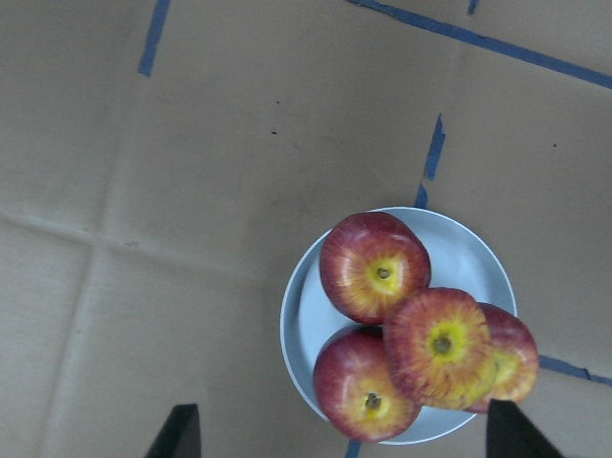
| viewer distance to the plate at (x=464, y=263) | 37.3 centimeters |
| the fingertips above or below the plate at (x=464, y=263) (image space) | below |
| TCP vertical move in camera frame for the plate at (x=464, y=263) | up |
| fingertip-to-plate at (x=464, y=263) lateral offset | 11.3 centimeters right |
